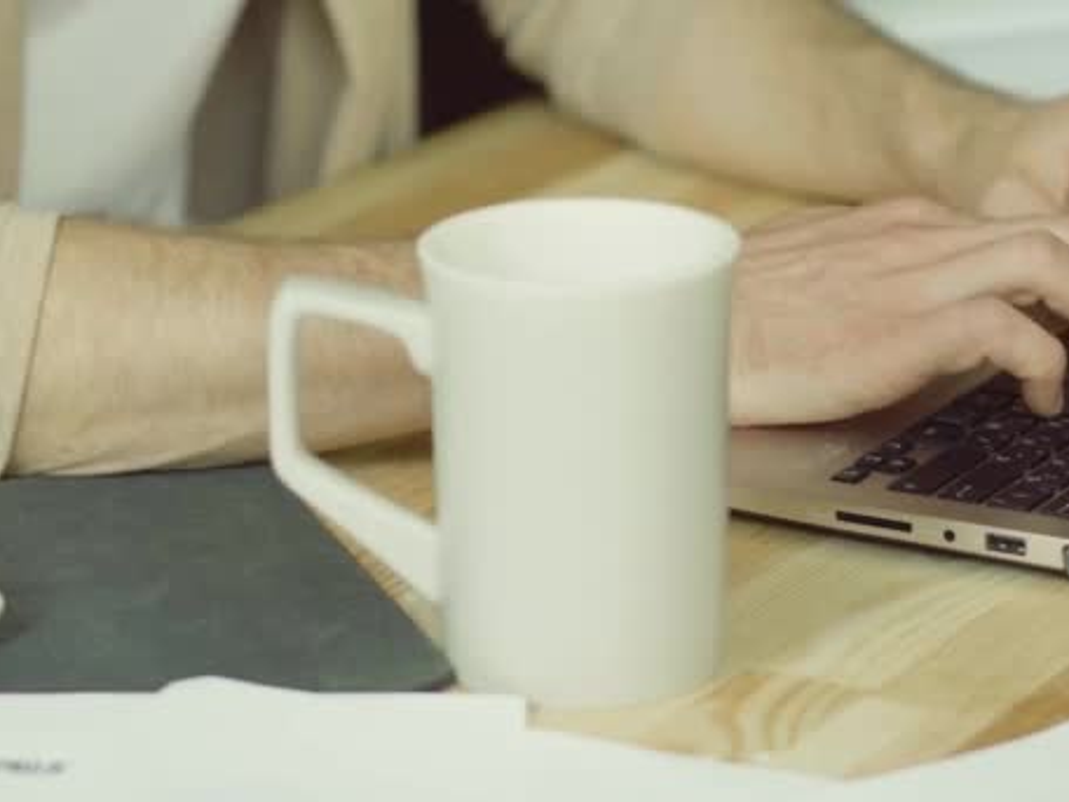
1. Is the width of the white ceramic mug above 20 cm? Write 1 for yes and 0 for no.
0
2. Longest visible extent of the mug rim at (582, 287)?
8.4 cm.
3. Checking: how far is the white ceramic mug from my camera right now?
102.5 cm.
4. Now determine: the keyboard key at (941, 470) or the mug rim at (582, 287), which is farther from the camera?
The keyboard key.
